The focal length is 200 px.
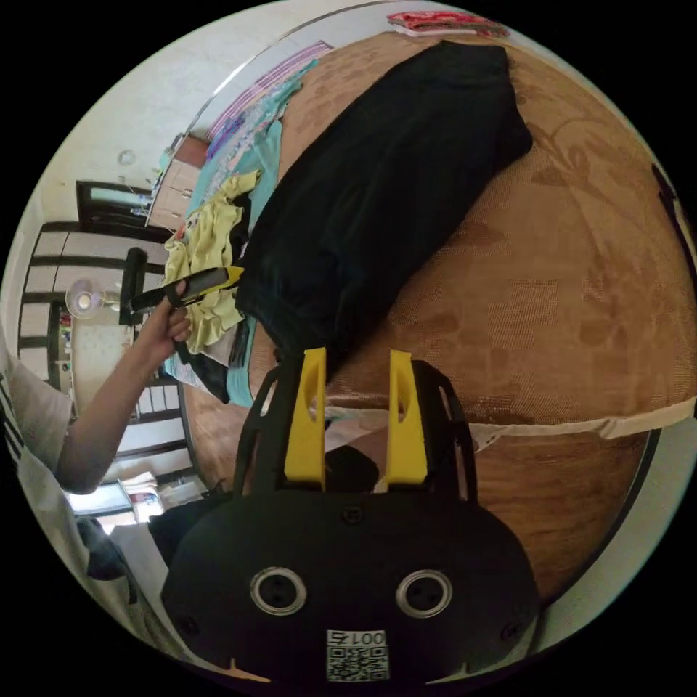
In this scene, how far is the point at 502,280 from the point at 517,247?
47mm

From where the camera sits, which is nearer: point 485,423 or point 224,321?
point 485,423

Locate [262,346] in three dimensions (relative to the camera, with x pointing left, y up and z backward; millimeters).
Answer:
(158, 18, -344)

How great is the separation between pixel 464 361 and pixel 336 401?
15.3cm

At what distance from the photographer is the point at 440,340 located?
193mm

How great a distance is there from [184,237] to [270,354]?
69.5 cm

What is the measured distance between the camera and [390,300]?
220mm

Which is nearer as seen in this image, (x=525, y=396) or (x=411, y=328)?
(x=525, y=396)

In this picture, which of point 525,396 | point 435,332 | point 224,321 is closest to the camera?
point 525,396

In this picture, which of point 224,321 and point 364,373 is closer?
point 364,373

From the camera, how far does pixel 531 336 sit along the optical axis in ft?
0.478

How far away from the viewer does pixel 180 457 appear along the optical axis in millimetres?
2954

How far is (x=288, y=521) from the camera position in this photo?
0.042 metres

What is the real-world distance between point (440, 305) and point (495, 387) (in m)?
0.098

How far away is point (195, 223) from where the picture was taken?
50.1 centimetres

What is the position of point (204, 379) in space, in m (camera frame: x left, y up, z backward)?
(0.411, -0.063, -0.485)

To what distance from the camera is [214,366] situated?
441 mm

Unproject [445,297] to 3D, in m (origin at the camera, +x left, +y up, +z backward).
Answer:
(-0.097, 0.061, -0.194)

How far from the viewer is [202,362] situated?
0.478 metres

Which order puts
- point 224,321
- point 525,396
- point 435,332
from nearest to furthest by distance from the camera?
point 525,396
point 435,332
point 224,321

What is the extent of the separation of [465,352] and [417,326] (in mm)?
57

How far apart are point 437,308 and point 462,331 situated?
0.116 feet

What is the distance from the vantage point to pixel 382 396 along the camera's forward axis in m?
0.219
